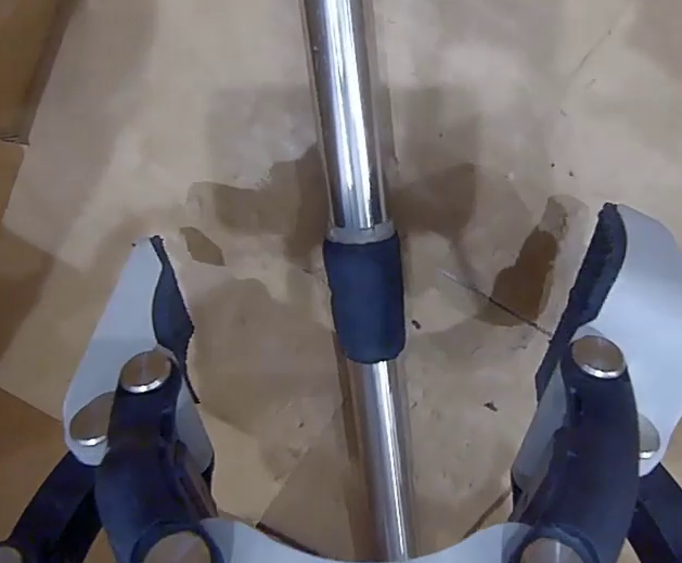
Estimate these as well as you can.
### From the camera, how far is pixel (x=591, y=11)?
~0.123 metres

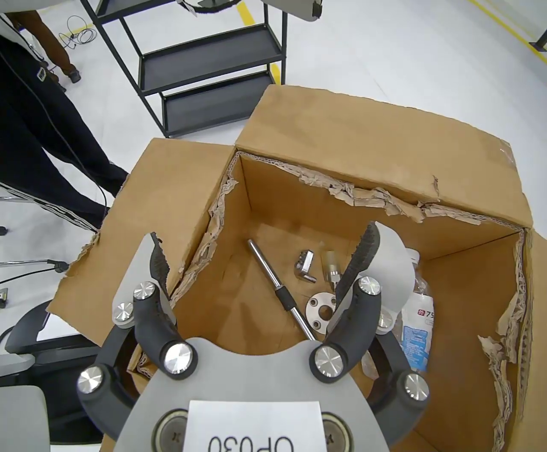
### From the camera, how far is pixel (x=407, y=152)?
~0.202 metres

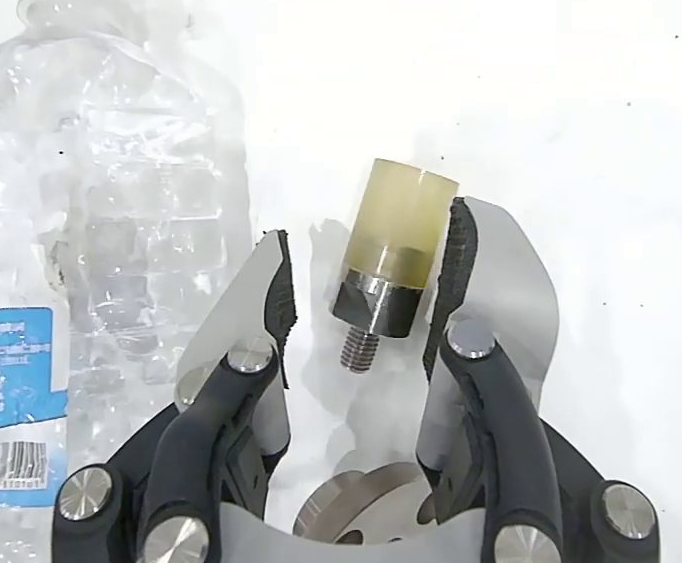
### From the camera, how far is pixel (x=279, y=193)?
~0.174 metres

